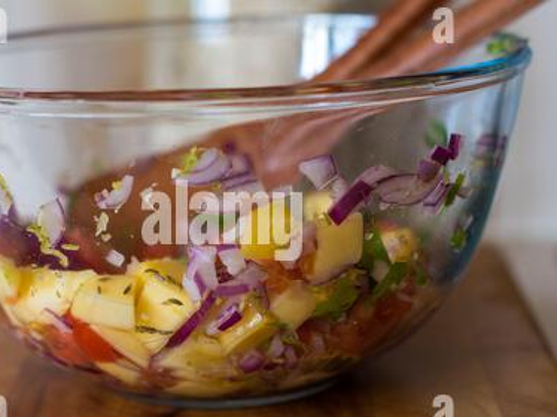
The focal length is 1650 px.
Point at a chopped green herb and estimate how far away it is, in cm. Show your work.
Position in the image: (338, 298)
Edges: (322, 314), (355, 282)
Size in the image = sqrt((355 - 322)**2 + (314 - 282)**2) = 46 px
Physical size ~ 1.6 cm
Depth = focal length * physical size / size in the image = 1650 * 1.6 / 46 = 57.4 cm
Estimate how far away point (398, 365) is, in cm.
65.1
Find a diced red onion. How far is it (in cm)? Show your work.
Position in the image: (405, 189)
Edges: (377, 192), (437, 185)
Size in the image = sqrt((437 - 377)**2 + (192 - 185)**2) = 60 px
Physical size ~ 2.0 cm
Depth = focal length * physical size / size in the image = 1650 * 2.0 / 60 = 55.0 cm
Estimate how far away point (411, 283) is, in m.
0.582
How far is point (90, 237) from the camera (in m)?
0.558
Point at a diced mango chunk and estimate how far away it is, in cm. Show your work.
Position in the image: (48, 294)
Edges: (14, 313), (93, 271)
Size in the image = sqrt((93 - 14)**2 + (313 - 271)**2) = 89 px
Physical size ~ 3.1 cm
Depth = focal length * physical size / size in the image = 1650 * 3.1 / 89 = 57.5 cm
